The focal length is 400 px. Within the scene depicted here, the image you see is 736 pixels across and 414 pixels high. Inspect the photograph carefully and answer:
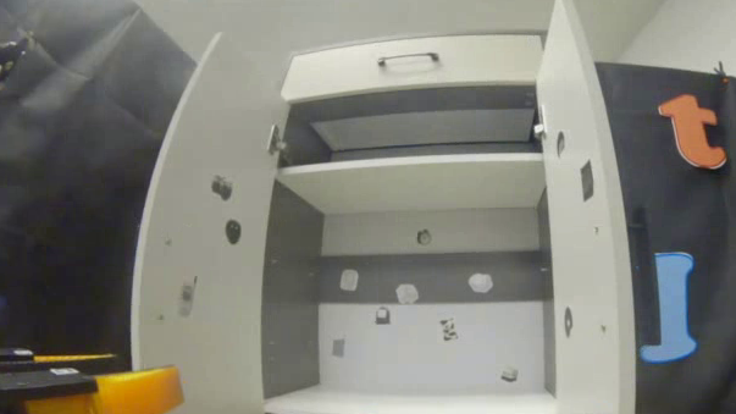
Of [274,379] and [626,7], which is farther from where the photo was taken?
[626,7]

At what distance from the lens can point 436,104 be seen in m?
0.632

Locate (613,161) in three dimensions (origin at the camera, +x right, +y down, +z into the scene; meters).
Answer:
(0.194, -0.049, 0.272)

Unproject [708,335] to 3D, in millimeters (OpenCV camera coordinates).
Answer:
(721, 296, 559)

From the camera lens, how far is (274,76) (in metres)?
0.627

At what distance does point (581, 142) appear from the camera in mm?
334

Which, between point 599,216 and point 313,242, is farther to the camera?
point 313,242

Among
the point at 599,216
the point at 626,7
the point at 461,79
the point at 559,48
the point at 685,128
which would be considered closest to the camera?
the point at 599,216

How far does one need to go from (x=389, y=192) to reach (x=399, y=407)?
16.05 inches

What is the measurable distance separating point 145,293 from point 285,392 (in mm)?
338

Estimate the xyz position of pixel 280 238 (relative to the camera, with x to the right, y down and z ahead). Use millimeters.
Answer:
(-148, 55, 643)

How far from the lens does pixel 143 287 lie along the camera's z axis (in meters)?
0.368

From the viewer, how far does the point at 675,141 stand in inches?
28.90

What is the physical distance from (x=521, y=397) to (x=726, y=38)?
61.93 inches

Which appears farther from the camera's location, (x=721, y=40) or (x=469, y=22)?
(x=469, y=22)

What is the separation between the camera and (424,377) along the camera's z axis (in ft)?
2.157

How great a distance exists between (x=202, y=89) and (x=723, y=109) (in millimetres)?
1193

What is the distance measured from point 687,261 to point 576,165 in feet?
1.906

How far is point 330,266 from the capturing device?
77.3 centimetres

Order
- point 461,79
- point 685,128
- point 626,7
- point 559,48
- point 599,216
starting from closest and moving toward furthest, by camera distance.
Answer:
point 599,216
point 559,48
point 461,79
point 685,128
point 626,7

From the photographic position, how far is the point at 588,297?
0.303m

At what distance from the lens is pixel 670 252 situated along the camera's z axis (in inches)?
25.78

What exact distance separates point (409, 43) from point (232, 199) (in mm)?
395
